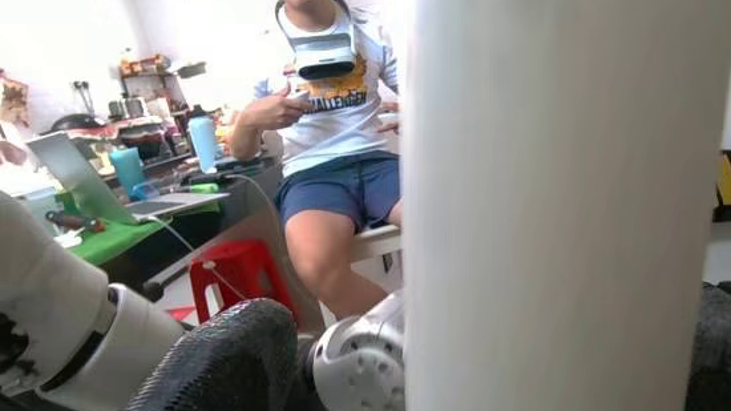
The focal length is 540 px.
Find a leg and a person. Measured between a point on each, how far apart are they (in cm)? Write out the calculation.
Leg: at (572, 260), depth ≈ 5.8 cm
Person: at (334, 138), depth ≈ 117.5 cm
Gap in the image plane ≈ 33.9 cm
Depth gap = 117.5 - 5.8 = 111.7 cm
Distance = √(gap in the image plane² + depth gap²) = √(33.9² + 111.7²) = 116.7 cm
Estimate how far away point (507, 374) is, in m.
0.062
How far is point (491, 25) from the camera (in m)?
0.056
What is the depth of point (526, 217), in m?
0.058
